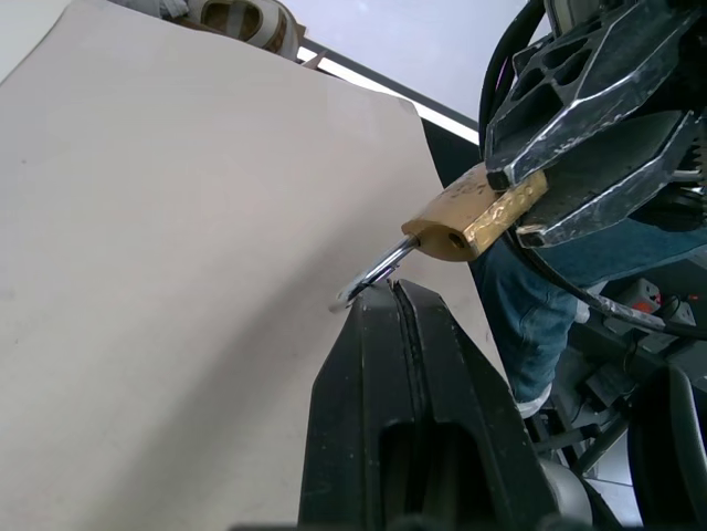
From the camera's viewpoint, is the thin shackle closer in than the surface at (x=359, y=175)?
yes
Please tell me the depth of the surface at (x=525, y=96) as seen from the camera. Report lengths in inches. Tell me briefly.
3.7 inches.
At which pixel can you see the padlock, and how far away, in inches?
(x=475, y=212), 3.5 inches
What's the depth to the surface at (x=676, y=227) (inches)? Tell me briefly.
Around 5.3 inches.
